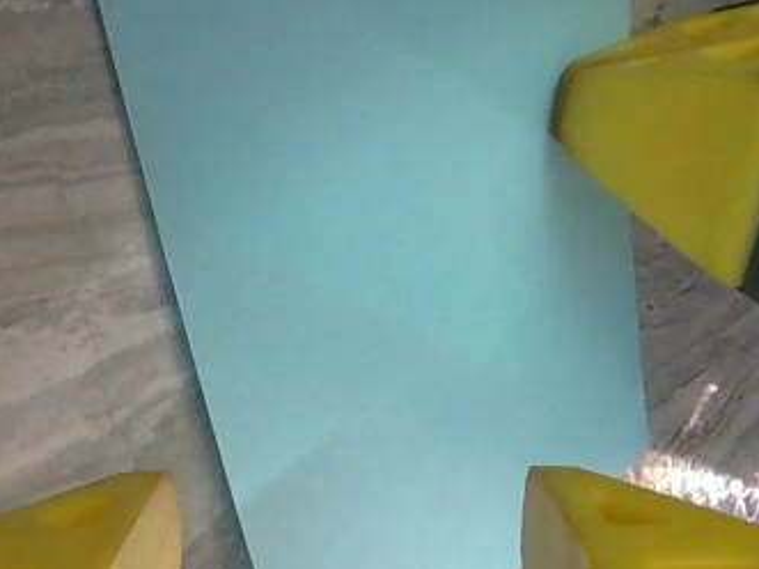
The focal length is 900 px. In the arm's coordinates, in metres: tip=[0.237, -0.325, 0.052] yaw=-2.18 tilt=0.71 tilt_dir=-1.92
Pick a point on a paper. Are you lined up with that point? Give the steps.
Paper: pixel (347, 65)
Where the gripper would land if lowered straight down: (168, 382)
Gap right in the image ≈ 0.030 m
Gap up in the image ≈ 0.041 m
Image right, in the arm's axes = (cos(yaw), sin(yaw)) = (cos(-2.18), sin(-2.18)) = (-0.572, -0.820)
Image up, in the arm's axes = (-sin(yaw), cos(yaw)) = (0.820, -0.572)
Move = gap right * image right + gap up * image up = 0.030 * (-0.572, -0.820) + 0.041 * (0.820, -0.572) = (0.016, -0.048) m
Target = tip + move = (0.237, -0.325) + (0.016, -0.048) = (0.253, -0.373) m
Length of the move = sqrt(0.016^2 + (-0.048)^2) = 0.051 m
Lined up (within 0.02 m)? 0.051 >= 0.02, so no
